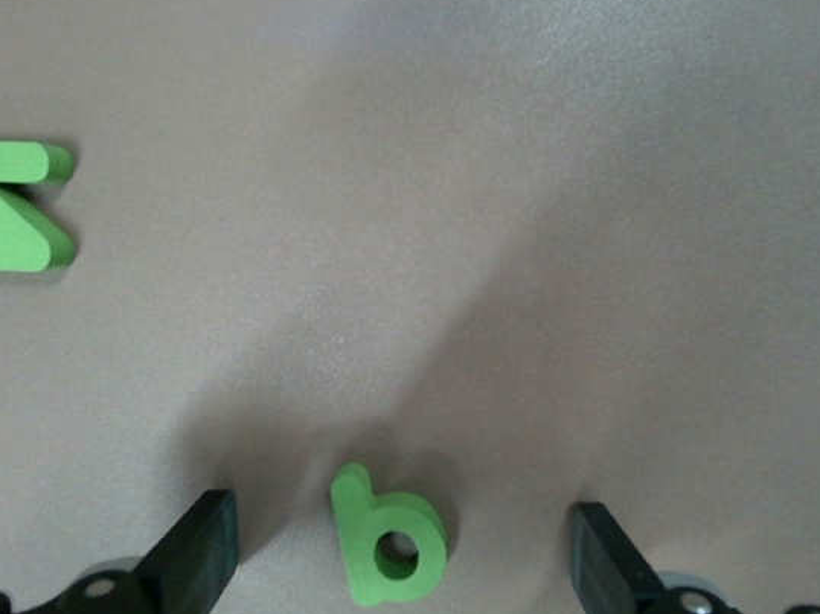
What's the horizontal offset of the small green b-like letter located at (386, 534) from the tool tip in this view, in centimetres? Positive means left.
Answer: 0.4
